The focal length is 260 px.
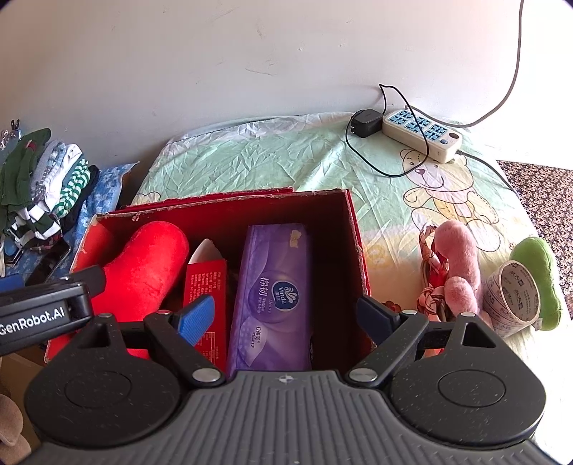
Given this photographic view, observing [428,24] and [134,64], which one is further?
[134,64]

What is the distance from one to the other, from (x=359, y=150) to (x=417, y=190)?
136 millimetres

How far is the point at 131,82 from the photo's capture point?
0.470m

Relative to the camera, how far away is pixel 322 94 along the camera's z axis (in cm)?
52.0

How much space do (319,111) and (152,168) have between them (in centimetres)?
38.7

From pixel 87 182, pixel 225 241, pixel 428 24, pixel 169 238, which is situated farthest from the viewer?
pixel 87 182

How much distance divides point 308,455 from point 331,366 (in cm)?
23.2

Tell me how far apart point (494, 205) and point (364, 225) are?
24.8 cm

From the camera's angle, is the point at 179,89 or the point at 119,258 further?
the point at 179,89

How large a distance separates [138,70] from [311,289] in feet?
1.942

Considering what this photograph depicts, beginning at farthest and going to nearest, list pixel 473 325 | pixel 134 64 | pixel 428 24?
pixel 134 64
pixel 428 24
pixel 473 325

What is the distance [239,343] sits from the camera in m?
0.183

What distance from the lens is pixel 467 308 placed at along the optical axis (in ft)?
0.659

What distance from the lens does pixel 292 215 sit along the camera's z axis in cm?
25.3

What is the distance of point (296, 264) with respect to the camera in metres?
0.225

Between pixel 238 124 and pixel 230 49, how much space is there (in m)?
0.178

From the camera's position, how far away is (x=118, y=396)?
0.138 feet

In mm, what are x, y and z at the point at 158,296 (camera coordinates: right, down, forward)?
(-117, 59, 217)

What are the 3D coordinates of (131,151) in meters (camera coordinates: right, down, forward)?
(-0.426, -0.221, 0.619)

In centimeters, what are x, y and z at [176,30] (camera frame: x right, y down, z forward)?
(-22.5, -41.0, 39.1)

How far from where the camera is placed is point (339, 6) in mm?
364

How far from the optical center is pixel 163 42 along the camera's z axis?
40.9 cm

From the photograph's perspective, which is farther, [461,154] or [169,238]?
[461,154]
